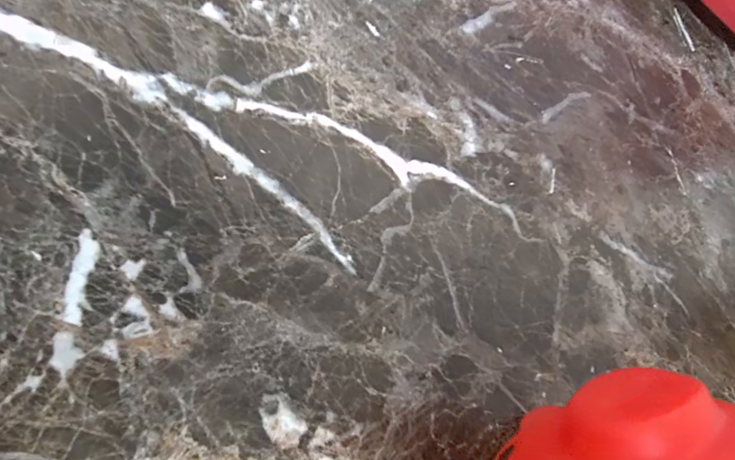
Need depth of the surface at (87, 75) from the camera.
7.2in

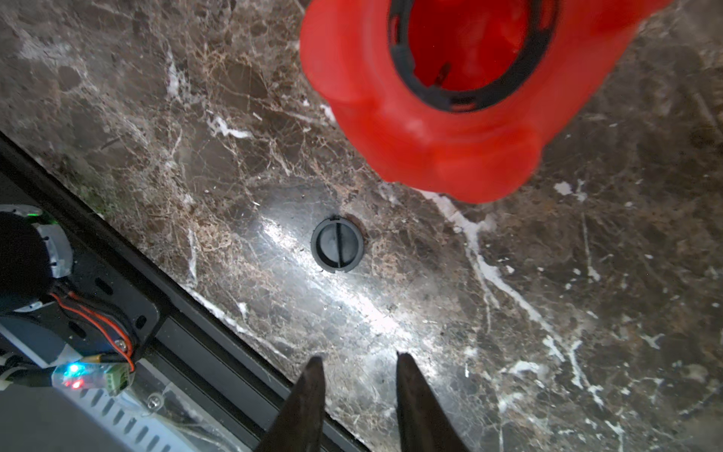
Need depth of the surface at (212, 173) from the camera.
7.0in

